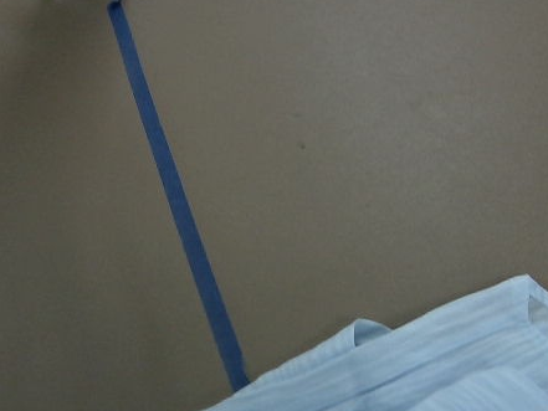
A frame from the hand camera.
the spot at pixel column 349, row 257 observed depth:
280 mm
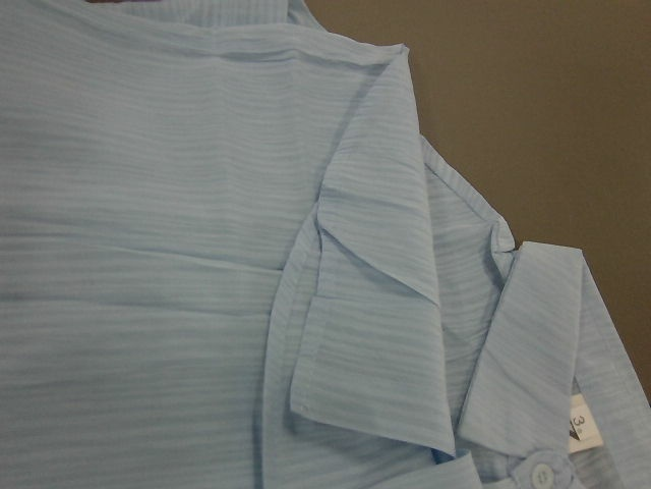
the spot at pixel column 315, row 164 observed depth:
271 mm
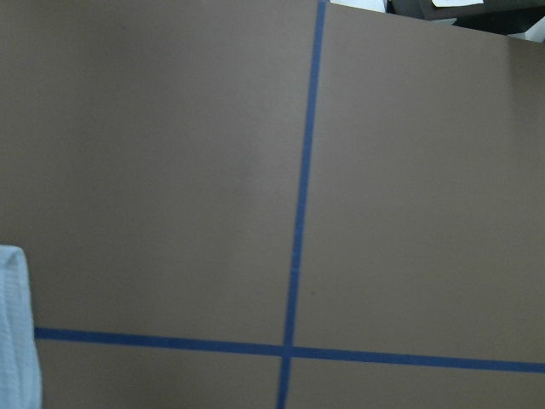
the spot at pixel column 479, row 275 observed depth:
428 mm
